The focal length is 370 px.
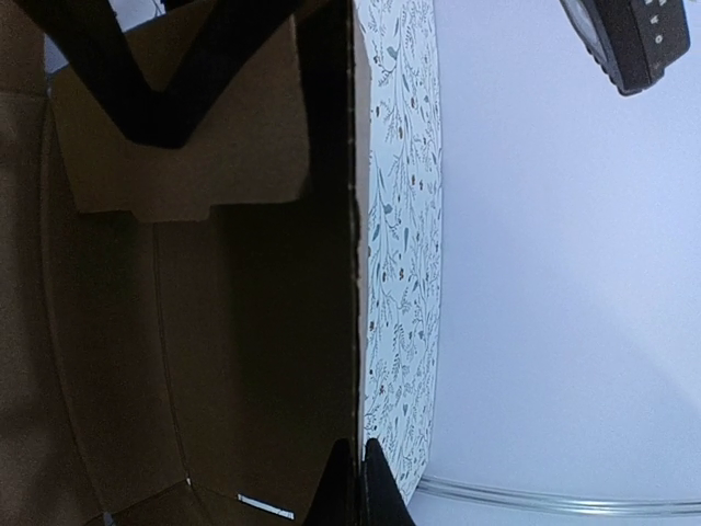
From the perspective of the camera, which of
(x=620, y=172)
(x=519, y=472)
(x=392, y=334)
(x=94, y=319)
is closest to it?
(x=94, y=319)

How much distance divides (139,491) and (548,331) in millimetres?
656

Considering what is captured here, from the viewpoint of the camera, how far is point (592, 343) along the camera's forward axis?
0.573 metres

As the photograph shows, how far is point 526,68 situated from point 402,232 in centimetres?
39.4

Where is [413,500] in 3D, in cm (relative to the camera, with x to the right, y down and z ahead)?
(13.9, 53.9, 71.7)

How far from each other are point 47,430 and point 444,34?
74.5 centimetres

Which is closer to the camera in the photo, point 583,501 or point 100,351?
point 100,351

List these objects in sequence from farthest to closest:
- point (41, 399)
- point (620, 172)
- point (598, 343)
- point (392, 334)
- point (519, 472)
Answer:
point (519, 472), point (598, 343), point (620, 172), point (392, 334), point (41, 399)

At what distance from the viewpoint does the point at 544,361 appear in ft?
2.028

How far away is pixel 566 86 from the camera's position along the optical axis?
1.702 feet

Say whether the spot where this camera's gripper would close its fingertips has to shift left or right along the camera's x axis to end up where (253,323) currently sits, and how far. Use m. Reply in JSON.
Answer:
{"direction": "left", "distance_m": 0.039}

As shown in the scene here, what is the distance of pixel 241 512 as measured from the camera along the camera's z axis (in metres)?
0.161

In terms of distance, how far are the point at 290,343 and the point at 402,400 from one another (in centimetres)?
42.0

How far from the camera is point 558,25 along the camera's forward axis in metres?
0.498

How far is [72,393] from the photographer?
12.0 cm

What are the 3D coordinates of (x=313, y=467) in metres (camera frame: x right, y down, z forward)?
(-0.016, 0.086, 0.139)

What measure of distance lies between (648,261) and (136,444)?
72.4 cm

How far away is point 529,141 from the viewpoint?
0.568m

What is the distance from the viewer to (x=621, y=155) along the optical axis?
0.501 m

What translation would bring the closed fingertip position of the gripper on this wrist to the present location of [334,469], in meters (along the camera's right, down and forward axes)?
(-0.005, -0.005, -0.017)

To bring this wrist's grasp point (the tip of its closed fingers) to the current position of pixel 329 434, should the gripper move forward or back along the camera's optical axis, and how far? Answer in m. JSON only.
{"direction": "forward", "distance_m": 0.039}

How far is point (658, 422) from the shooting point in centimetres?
52.2

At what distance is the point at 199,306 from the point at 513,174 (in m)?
0.582

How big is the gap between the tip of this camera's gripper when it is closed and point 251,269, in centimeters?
7.7

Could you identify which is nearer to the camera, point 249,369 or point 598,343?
point 249,369

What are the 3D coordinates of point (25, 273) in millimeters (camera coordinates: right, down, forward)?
(-121, 5, 102)

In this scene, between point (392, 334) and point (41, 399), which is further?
point (392, 334)
